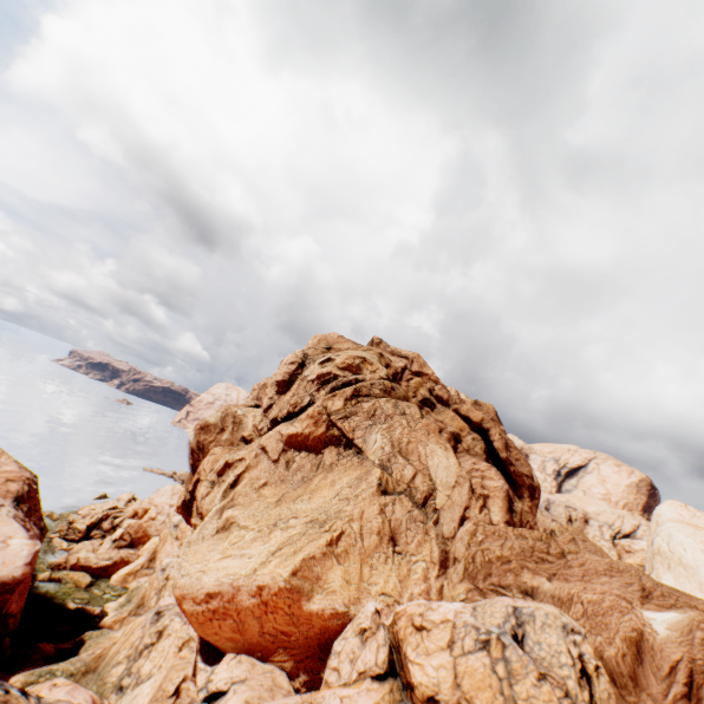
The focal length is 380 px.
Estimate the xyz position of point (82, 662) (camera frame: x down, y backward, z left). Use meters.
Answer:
(20.97, -25.05, 18.07)

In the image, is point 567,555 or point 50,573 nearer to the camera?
point 567,555

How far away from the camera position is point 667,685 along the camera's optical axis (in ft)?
53.8

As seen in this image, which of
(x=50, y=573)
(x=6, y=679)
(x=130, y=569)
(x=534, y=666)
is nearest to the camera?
(x=534, y=666)

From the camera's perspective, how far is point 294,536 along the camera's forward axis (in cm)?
2450

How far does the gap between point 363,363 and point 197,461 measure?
88.5 ft

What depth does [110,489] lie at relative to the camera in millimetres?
76656

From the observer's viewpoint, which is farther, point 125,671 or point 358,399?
point 358,399

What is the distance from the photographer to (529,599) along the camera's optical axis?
2197 cm

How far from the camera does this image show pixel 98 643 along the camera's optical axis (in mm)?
27508

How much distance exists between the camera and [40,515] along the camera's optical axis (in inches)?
1267

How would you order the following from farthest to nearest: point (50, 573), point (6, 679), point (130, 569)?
1. point (130, 569)
2. point (50, 573)
3. point (6, 679)

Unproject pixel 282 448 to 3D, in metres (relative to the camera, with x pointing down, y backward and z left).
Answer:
(7.98, -30.33, 5.53)

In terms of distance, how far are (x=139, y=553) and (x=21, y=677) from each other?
29401 millimetres

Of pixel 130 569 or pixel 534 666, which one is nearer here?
pixel 534 666

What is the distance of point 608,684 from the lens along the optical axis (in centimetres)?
1725

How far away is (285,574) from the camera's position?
860 inches

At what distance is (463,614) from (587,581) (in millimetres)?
7863

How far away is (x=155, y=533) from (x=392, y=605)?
47.1 m

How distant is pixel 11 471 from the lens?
1240 inches

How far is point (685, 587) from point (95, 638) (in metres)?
42.8

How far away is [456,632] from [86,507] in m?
64.5

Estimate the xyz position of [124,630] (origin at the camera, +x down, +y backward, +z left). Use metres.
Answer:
(20.30, -27.01, 16.40)
